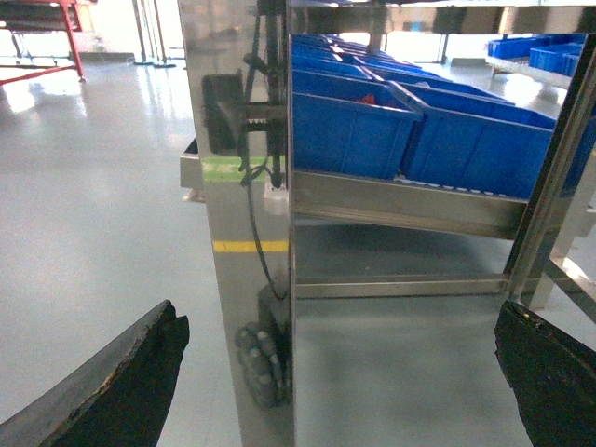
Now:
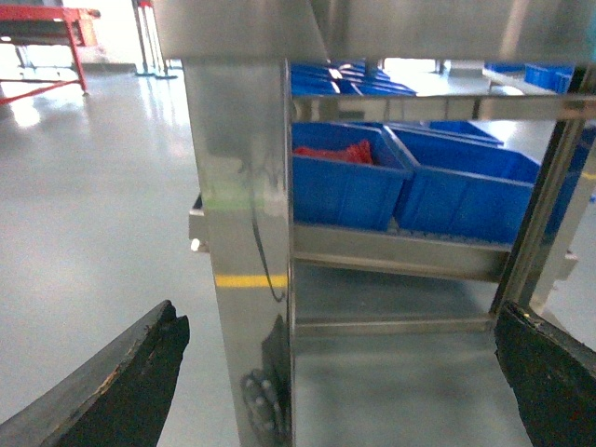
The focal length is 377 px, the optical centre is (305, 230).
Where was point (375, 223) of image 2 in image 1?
[382, 172]
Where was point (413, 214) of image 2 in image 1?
[423, 163]
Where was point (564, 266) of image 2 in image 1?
[585, 222]
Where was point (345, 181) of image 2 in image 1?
[350, 123]
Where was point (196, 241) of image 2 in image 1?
[190, 191]
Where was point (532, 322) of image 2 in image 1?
on the gripper
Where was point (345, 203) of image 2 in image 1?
[350, 149]
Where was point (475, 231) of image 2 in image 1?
[489, 184]
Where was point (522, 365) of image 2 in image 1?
on the gripper
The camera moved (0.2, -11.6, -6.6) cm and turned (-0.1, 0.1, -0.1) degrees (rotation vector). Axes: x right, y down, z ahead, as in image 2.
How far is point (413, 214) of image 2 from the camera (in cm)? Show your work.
In image 1: (423, 163)
Lens distortion: small
Without the rotation = (423, 163) rotated by (0.1, -0.1, 0.1) degrees = (422, 163)
Parallax in y = 163 - 214 = -51 px
Pixels from centre = 163 - 230 = -67 px
Depth = (focal length * move down - pixels from centre * move ahead) / parallax = (377 * (-11.6) - (-67) * (-6.6)) / (-51) = (-4373.2 - 442.2) / (-51) = -4815.4 / (-51) = 94.4 cm
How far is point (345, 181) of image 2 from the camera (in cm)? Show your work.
In image 1: (350, 123)
Lens distortion: small
Without the rotation = (350, 123) rotated by (0.1, -0.1, 0.1) degrees = (350, 122)
Parallax in y = 122 - 181 = -59 px
Pixels from centre = 122 - 230 = -108 px
Depth = (focal length * move down - pixels from centre * move ahead) / parallax = (377 * (-11.6) - (-108) * (-6.6)) / (-59) = (-4373.2 - 712.8) / (-59) = -5086 / (-59) = 86.2 cm
